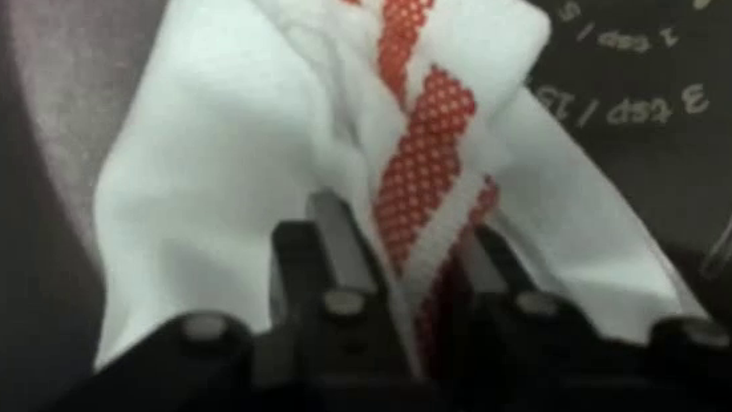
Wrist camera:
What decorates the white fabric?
Red woven stripes
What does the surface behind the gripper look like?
It is a dark surface with pale printed writing on it and a greyish curved area on the left.
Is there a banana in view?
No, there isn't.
If you measured straight from the red-striped white cloth towel at column 211, row 114 to the point at column 655, row 33 with a ruler, what would you get? In inches, please. No need to be exact.
The point at column 655, row 33 lies at a distance from the red-striped white cloth towel at column 211, row 114 of about 3 inches.
Check if the red-striped white cloth towel at column 211, row 114 is closer to camera than the point at column 514, row 350. Yes or no?
No.
